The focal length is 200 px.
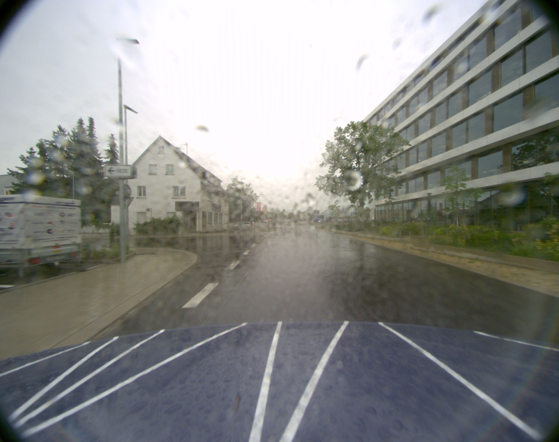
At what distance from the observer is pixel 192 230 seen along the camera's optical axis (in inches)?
1007

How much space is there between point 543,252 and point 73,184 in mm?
42875

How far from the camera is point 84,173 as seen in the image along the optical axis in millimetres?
25012

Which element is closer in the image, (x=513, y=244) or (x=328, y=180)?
(x=513, y=244)

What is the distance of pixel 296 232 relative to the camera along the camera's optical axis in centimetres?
6414

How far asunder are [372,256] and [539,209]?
65.2 meters

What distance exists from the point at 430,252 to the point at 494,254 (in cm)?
238

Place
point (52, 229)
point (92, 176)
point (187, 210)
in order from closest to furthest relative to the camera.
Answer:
point (52, 229)
point (187, 210)
point (92, 176)

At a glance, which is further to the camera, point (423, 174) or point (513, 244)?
point (423, 174)

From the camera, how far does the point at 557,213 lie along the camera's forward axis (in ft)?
88.2

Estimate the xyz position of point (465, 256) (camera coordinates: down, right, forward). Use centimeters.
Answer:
(126, 707, 752)

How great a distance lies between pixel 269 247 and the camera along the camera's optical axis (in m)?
13.1

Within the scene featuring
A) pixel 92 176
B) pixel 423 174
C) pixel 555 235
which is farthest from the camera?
pixel 423 174

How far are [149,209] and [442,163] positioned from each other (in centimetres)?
3891

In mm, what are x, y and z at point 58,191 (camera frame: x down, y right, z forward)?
(-4275, -29696, 26260)

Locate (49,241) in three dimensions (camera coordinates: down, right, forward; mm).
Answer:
(532, -6578, 5594)

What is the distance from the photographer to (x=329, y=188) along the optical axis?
2393 centimetres

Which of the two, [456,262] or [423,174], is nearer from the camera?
[456,262]

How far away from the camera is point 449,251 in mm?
8154

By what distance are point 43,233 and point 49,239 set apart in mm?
232

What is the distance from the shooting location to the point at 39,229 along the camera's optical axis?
537 cm

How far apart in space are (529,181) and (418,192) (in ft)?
49.4

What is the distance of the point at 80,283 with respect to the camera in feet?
17.2
